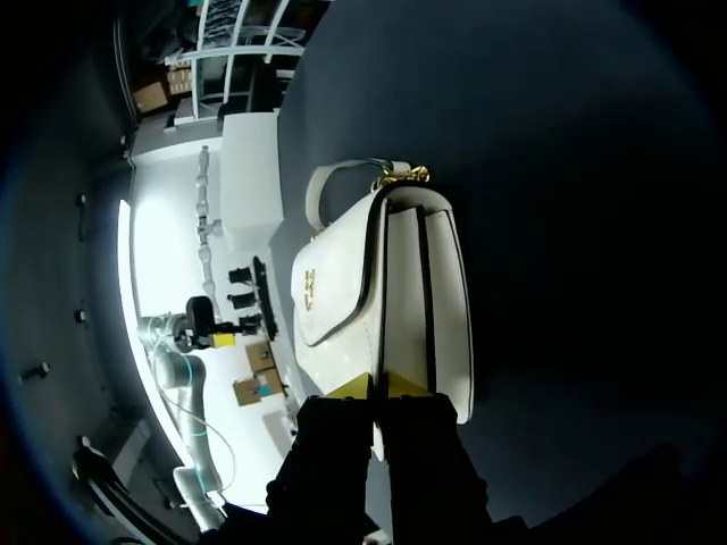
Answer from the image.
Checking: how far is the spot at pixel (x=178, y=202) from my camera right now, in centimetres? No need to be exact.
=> Roughly 191 cm from the viewpoint.
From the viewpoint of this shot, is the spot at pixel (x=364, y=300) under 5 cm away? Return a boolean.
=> false
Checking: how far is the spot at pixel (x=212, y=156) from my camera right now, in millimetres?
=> It's 2270 mm away.
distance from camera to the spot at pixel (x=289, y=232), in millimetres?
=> It's 478 mm away.
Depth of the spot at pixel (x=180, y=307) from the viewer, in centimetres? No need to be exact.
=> The camera is 184 cm from the spot at pixel (x=180, y=307).
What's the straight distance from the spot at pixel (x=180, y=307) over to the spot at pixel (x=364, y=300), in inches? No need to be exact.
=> Looks like 104 in.
